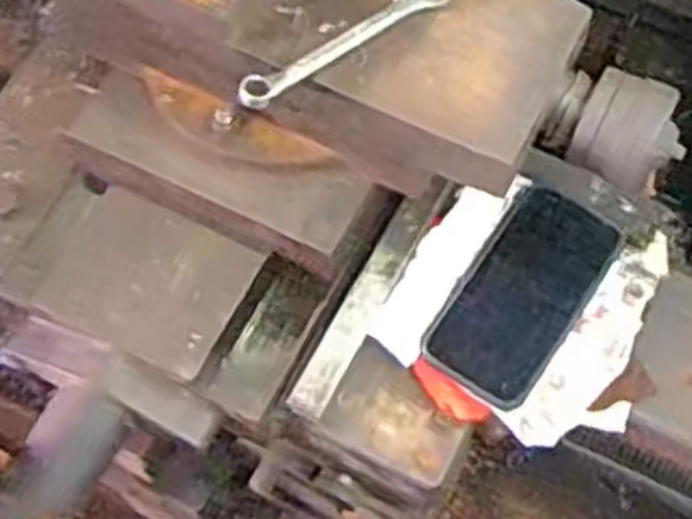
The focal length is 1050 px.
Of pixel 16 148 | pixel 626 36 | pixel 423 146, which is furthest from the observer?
pixel 626 36

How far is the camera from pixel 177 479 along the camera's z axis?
0.866m

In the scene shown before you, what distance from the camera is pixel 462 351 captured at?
72.3cm

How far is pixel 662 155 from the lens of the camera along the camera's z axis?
2.113 ft

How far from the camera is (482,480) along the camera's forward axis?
1192mm

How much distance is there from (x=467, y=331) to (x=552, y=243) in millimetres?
92

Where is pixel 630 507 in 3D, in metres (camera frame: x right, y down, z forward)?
(0.314, 0.275, 1.143)

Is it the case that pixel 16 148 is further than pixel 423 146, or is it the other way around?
pixel 16 148

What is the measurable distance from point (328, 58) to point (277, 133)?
90mm

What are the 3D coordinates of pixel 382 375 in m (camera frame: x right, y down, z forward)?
(0.025, 0.079, 0.717)

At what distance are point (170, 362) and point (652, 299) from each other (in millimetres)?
338

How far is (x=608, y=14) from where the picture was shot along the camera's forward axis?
982mm

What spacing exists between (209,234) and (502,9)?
9.67 inches

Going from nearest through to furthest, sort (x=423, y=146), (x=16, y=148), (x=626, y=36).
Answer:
(x=423, y=146) → (x=16, y=148) → (x=626, y=36)

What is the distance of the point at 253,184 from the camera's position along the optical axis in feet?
2.402

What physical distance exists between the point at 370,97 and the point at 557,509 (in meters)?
0.677

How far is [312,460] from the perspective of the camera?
0.776 metres

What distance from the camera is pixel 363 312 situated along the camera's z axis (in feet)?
2.350

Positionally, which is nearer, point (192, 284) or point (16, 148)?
point (192, 284)

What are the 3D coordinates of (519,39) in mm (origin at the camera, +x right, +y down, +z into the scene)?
(111, -140, 670)

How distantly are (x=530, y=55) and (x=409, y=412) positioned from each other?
0.819 feet

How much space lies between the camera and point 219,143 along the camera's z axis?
0.738m
